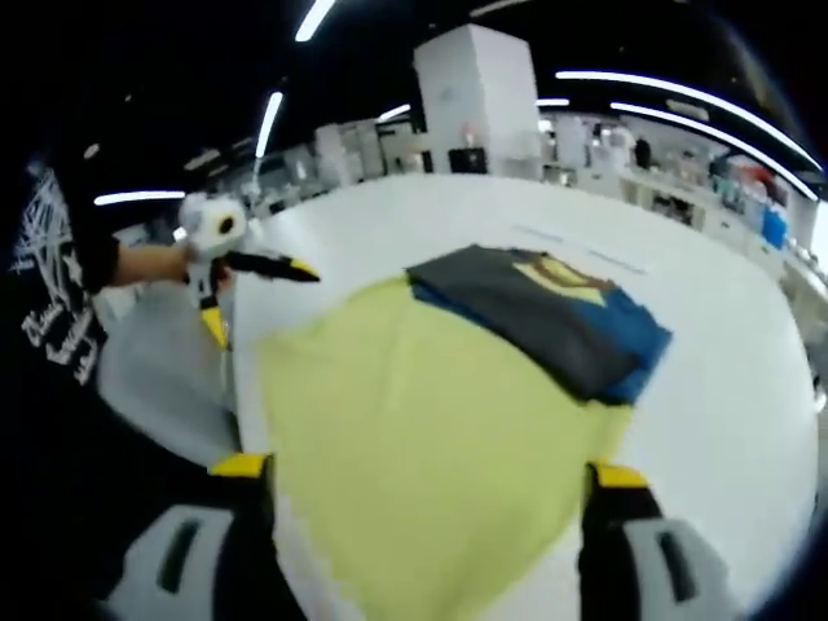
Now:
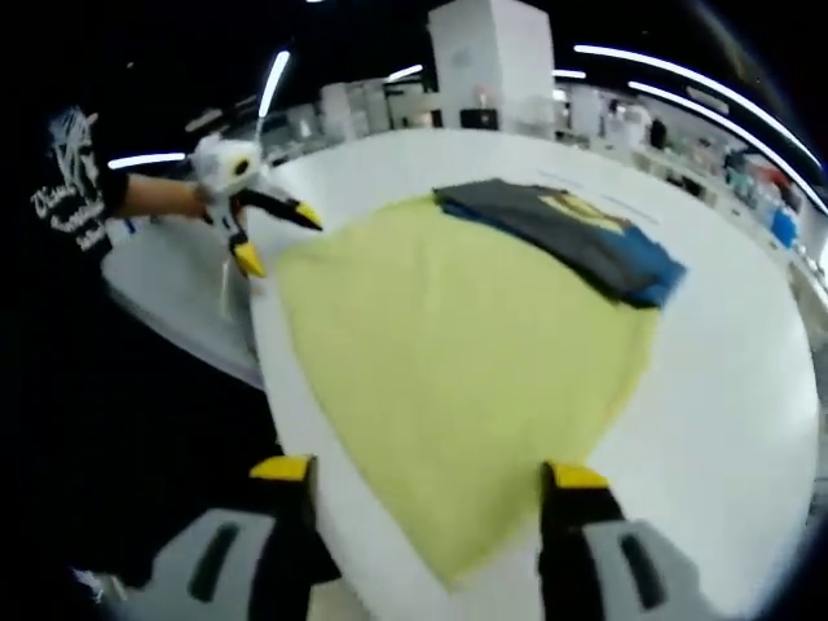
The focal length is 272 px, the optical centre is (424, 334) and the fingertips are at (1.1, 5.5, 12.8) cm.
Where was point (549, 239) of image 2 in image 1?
[517, 330]
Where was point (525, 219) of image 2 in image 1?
[496, 302]
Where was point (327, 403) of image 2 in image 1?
[300, 510]
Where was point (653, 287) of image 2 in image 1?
[632, 375]
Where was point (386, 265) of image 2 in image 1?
[352, 371]
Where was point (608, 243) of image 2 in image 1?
[586, 322]
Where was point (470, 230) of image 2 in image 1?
[438, 320]
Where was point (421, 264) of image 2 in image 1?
[385, 370]
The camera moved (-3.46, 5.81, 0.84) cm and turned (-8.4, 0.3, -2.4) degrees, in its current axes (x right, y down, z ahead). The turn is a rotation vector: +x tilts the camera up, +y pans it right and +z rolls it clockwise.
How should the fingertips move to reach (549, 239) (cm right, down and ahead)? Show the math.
In image 1: (517, 330)
Lens distortion: too large to triangulate
Estimated depth ≈ 24.7 cm
Right of the camera ≈ 12.8 cm
Down from the camera ≈ -9.7 cm
Offset = (right, down, depth) - fingertips = (12.8, -9.7, 24.7) - (1.1, 5.5, 12.8) = (11.7, -15.2, 11.9) cm
Between the fingers? no
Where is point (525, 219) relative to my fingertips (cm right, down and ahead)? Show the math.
In image 1: (496, 302)
Lens distortion: too large to triangulate
Estimated depth ≈ 28.1 cm
Right of the camera ≈ 11.8 cm
Down from the camera ≈ -13.4 cm
Offset = (right, down, depth) - fingertips = (11.8, -13.4, 28.1) - (1.1, 5.5, 12.8) = (10.7, -18.9, 15.3) cm
Between the fingers? no
